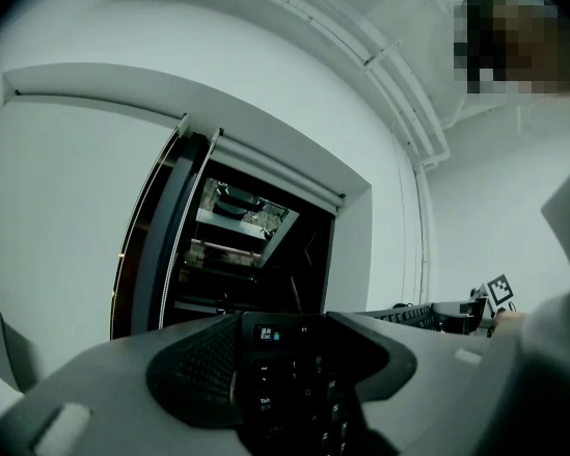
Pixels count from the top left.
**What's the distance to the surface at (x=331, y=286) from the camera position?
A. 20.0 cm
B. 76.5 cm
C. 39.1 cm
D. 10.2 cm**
B. 76.5 cm

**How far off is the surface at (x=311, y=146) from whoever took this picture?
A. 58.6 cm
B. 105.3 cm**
A. 58.6 cm

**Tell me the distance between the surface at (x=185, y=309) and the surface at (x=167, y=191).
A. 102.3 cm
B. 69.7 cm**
B. 69.7 cm

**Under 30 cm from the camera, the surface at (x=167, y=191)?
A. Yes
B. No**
B. No

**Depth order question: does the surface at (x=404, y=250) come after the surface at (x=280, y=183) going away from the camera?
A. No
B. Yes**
B. Yes

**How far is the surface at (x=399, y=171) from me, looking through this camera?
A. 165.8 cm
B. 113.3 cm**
B. 113.3 cm

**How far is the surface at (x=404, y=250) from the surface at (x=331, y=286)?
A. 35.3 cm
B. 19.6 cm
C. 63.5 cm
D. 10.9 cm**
C. 63.5 cm

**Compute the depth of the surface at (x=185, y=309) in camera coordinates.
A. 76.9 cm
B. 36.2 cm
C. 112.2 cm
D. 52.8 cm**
A. 76.9 cm

